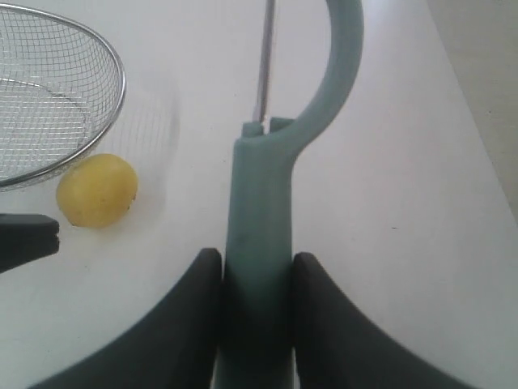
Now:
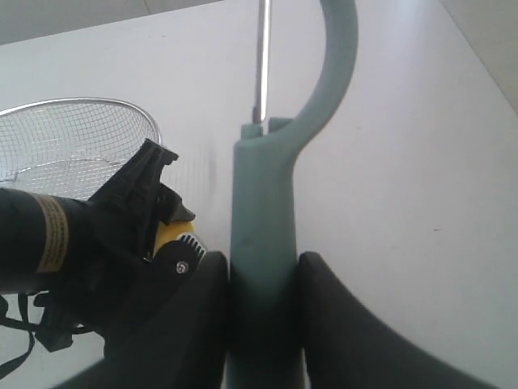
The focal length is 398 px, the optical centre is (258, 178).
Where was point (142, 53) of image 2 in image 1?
out of view
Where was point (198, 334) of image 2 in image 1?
on the gripper
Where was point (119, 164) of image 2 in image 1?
[63, 96]
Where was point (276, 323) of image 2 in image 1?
moved
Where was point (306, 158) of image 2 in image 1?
hidden
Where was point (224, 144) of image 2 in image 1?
[191, 99]
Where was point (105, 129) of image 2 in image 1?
[52, 52]
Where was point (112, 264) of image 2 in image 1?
moved
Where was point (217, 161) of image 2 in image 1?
[181, 117]
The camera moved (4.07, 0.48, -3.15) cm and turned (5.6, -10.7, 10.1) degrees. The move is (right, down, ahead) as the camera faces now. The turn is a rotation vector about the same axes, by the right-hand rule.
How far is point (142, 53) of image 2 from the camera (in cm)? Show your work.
Match in image 1: out of view, so can't triangulate
Estimated depth ≈ 64.7 cm
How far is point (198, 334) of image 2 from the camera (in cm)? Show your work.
Match in image 1: it moves with the camera, so can't triangulate
Estimated depth ≈ 7.8 cm
